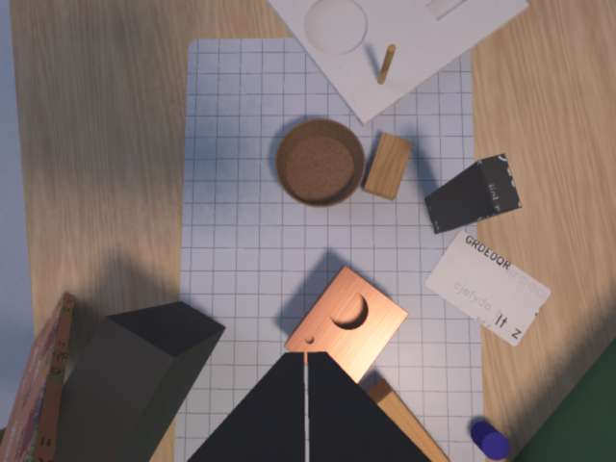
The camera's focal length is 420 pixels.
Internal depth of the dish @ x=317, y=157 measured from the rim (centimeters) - 2 centimetres
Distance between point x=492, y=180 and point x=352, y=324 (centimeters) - 14 centimetres
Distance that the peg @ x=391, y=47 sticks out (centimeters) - 5 centimetres
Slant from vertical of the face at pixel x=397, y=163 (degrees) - 90 degrees
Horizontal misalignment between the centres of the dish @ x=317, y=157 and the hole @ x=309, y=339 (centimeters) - 13 centimetres
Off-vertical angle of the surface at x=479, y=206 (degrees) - 0 degrees
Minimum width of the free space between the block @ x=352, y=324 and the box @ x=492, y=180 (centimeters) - 7 centimetres
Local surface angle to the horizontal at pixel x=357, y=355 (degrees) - 0 degrees
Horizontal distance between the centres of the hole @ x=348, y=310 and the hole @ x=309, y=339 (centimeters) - 3 centimetres
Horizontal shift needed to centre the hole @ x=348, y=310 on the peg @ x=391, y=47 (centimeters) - 19 centimetres
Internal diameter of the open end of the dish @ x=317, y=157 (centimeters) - 7 centimetres
